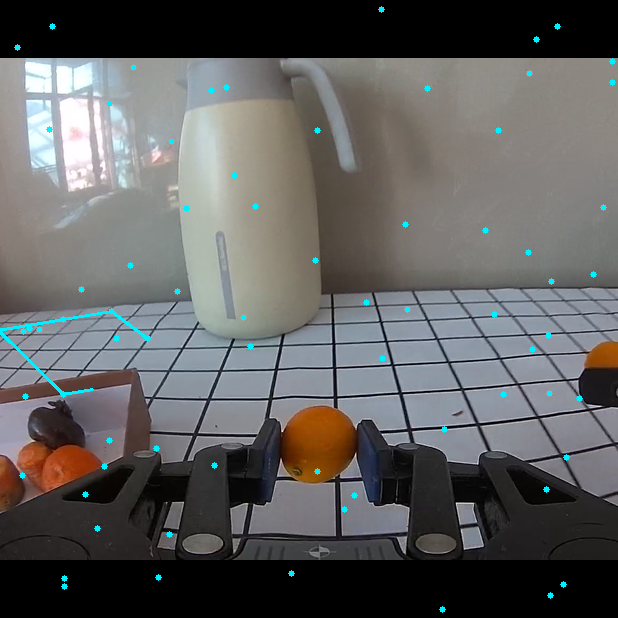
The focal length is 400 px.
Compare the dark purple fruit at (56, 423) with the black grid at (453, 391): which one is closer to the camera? the dark purple fruit
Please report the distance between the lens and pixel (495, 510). about 7.0cm
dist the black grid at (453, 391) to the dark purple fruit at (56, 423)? about 27.7cm
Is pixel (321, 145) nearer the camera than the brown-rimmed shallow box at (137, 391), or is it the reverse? the brown-rimmed shallow box at (137, 391)
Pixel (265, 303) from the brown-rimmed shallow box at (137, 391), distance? about 15.3cm
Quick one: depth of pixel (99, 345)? about 38.3cm
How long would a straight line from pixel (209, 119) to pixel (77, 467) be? about 28.1cm
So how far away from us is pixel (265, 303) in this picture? about 35.7cm
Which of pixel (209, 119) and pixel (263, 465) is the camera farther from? pixel (209, 119)
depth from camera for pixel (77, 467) about 17.4cm
